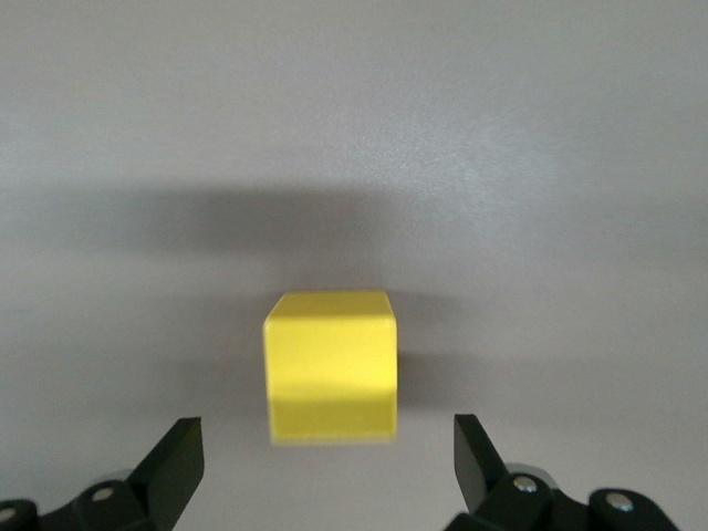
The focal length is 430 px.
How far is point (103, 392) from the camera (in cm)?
21.0
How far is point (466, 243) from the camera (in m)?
0.198
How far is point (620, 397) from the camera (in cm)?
21.0
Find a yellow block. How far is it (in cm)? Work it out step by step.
Location: (329, 365)
Opposite edges: (265, 369), (397, 364)
Apparent size = sqrt((397 - 265)**2 + (369 - 364)**2) = 132 px
Real size ~ 4.8 cm
Depth = focal length * real size / apparent size = 430 * 4.8 / 132 = 15.6 cm
